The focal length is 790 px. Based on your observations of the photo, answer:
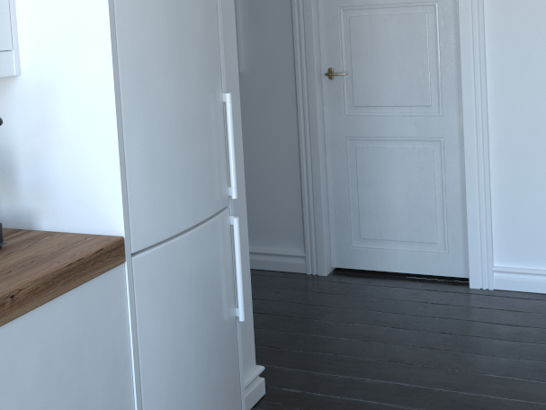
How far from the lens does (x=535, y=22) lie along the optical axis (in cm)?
374

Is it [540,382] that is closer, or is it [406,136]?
[540,382]

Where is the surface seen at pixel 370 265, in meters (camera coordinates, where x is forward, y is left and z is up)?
(4.49, -0.54, -0.33)

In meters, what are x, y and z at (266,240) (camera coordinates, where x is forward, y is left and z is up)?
(4.68, 0.03, -0.20)

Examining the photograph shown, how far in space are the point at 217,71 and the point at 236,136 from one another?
14.5 inches

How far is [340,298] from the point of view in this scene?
4.18 metres

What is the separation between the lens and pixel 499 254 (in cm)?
411

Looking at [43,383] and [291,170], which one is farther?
[291,170]

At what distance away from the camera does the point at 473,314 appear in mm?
3859

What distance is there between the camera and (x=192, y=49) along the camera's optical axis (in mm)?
2450

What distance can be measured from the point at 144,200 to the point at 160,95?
306 millimetres

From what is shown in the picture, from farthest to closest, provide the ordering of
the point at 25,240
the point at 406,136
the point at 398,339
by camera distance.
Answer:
the point at 406,136 > the point at 398,339 > the point at 25,240

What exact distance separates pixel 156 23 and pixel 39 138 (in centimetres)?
47

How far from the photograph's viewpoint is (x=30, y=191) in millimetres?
2354

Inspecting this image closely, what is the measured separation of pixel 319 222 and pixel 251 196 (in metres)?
0.45

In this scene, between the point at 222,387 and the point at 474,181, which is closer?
the point at 222,387

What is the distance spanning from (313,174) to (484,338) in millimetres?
1323

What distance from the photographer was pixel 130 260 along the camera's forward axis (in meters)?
2.28

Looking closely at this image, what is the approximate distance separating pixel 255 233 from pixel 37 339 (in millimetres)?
2766

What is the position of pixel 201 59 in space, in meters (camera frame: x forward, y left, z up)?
(2.52, 0.23, 0.46)

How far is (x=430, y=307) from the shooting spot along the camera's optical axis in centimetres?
399

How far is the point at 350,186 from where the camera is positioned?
4435 mm

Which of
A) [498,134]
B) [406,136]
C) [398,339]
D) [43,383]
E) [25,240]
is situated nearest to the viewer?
[43,383]
